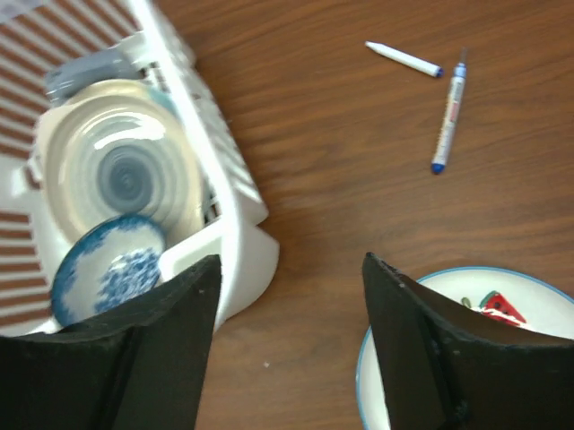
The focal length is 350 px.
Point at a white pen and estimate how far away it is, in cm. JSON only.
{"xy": [419, 64], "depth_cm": 34.6}
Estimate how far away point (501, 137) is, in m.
0.323
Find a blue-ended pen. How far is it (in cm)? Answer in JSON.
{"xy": [457, 82], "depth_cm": 33.4}
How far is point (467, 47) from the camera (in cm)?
34.2
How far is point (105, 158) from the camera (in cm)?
38.3
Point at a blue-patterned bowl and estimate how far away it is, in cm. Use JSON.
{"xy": [110, 266], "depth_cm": 36.5}
